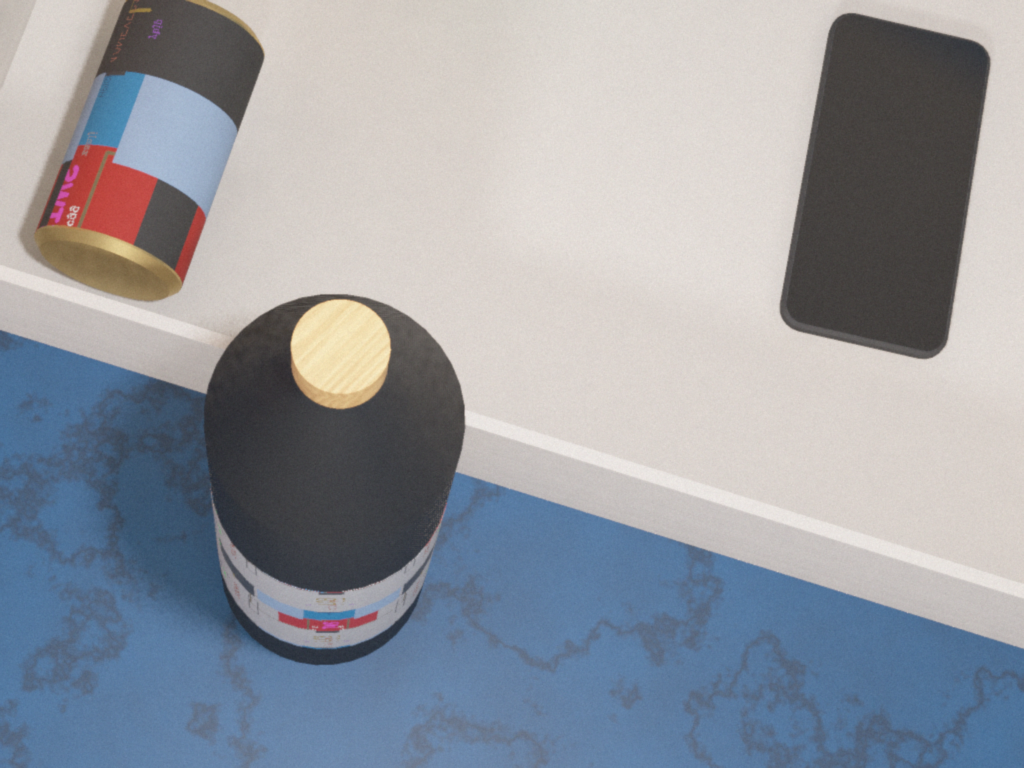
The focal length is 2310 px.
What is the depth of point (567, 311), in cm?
103.9
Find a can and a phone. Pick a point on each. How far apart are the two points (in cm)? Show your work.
Can: at (150, 147), depth ≈ 97.3 cm
Phone: at (886, 187), depth ≈ 106.3 cm
Offset across the image ≈ 32.5 cm
Depth offset = 106.3 - 97.3 = 9.0 cm
Total distance = √(offset across the image² + depth offset²) = √(32.5² + 9.0²) = 33.7 cm
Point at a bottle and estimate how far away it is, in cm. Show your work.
Position in the image: (330, 472)
Opposite edges: (210, 479), (453, 479)
Apparent size = 453 - 210 = 243 px
Physical size ≈ 8.2 cm
Depth = focal length × physical size / apparent size = 2310 × 8.2 / 243 = 78.0 cm
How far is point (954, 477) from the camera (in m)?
1.034
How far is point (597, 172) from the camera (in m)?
1.060
